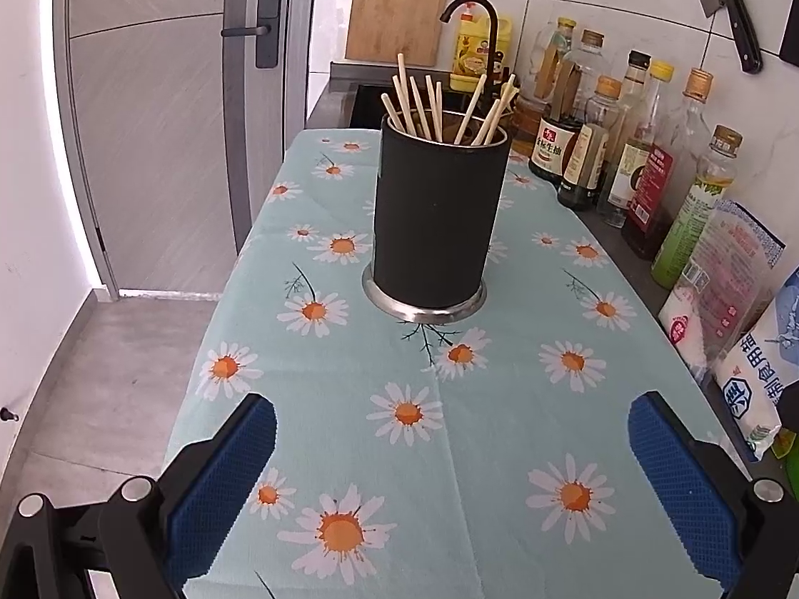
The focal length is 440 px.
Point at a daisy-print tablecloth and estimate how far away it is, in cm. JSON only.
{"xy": [453, 476], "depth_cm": 27.1}
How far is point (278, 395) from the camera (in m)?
0.299
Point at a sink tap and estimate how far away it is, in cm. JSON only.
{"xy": [493, 38], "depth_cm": 99.9}
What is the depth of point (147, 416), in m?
1.092
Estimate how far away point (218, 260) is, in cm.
146.2
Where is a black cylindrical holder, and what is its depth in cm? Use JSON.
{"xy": [435, 219], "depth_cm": 34.1}
